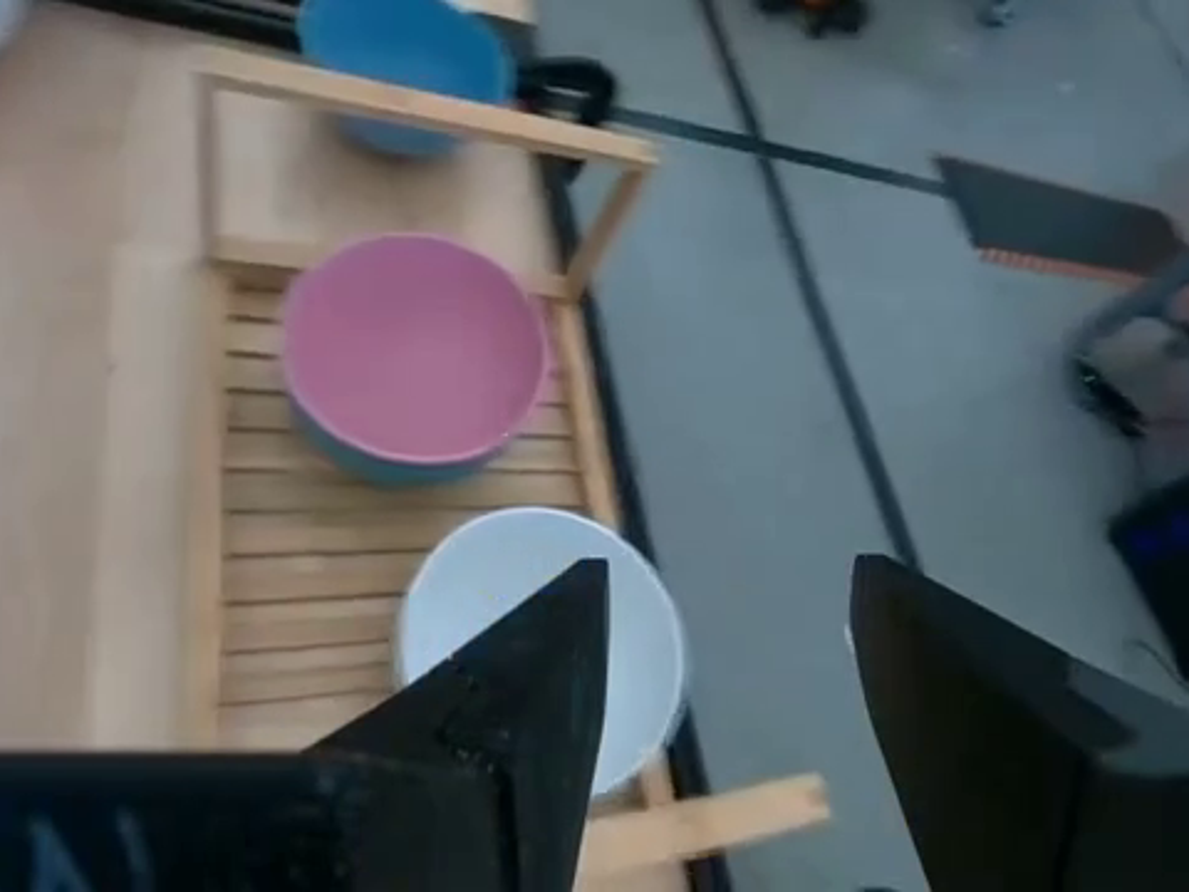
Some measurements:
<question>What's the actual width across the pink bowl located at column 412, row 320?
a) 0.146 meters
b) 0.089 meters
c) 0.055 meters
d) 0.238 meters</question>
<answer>a</answer>
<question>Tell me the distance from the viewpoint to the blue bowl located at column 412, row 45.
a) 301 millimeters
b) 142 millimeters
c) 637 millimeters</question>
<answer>c</answer>
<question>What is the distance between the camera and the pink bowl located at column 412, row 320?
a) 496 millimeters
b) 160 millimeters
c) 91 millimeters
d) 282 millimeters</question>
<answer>a</answer>
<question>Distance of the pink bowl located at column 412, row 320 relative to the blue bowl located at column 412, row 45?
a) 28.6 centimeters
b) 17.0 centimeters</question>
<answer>a</answer>
